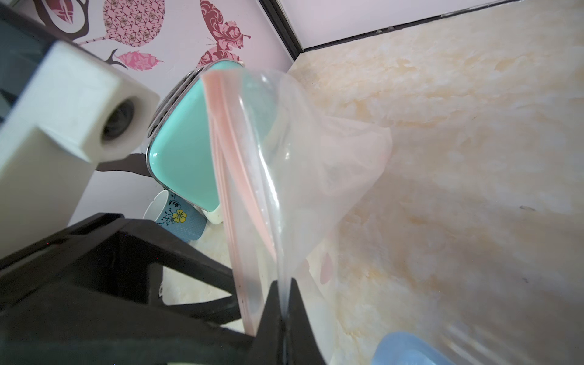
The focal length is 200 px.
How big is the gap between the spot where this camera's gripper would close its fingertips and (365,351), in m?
0.164

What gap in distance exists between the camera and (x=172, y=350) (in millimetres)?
68

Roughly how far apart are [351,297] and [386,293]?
0.037 metres

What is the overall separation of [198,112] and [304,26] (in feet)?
1.433

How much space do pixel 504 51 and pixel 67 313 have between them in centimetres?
44.3

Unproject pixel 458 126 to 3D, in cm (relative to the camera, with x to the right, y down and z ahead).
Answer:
(21.2, -5.6, 24.8)

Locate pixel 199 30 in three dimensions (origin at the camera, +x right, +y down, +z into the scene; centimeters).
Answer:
(-20.9, -32.9, 49.9)

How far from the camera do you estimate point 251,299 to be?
114 mm

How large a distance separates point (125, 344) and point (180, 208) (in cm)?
37.9

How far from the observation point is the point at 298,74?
1.857ft

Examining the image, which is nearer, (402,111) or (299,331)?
(299,331)

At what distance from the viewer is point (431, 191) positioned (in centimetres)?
23.0

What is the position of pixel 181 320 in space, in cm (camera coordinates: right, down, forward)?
(-3.7, 4.9, 7.4)

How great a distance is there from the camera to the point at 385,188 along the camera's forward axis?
10.36 inches

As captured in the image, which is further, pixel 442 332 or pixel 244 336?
pixel 442 332

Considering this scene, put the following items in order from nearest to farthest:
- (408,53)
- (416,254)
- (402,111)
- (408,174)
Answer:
(416,254) → (408,174) → (402,111) → (408,53)

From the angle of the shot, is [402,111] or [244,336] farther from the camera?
[402,111]

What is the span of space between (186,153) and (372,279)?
0.318m

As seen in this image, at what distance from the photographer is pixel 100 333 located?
0.200 ft

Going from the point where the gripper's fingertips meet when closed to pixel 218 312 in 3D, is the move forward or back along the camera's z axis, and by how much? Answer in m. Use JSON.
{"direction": "forward", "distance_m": 0.018}

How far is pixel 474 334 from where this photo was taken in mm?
162

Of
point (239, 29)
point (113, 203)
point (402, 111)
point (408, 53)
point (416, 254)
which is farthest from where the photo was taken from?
point (239, 29)

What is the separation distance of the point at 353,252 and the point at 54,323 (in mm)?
245

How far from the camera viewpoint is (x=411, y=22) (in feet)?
1.382

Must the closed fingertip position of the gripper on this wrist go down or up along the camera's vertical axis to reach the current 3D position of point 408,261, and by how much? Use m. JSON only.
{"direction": "down", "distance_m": 0.032}

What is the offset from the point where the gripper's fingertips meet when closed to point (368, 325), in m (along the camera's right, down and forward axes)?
(0.083, 0.089, 0.108)

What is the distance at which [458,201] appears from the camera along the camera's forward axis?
21.1cm
